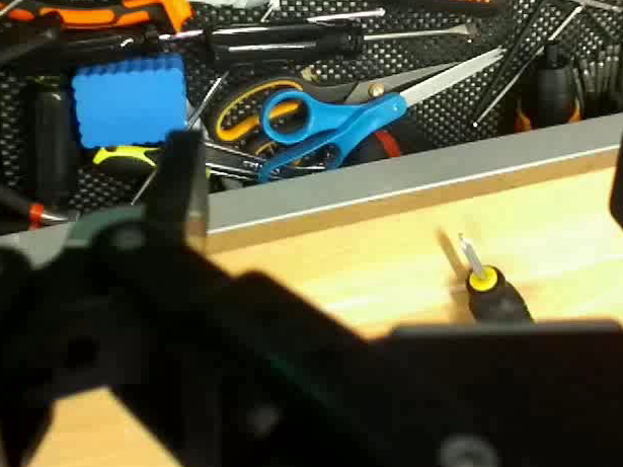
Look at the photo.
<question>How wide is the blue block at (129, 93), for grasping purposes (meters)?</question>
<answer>approx. 0.066 meters</answer>
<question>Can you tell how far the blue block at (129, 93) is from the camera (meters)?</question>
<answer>approx. 0.456 meters</answer>
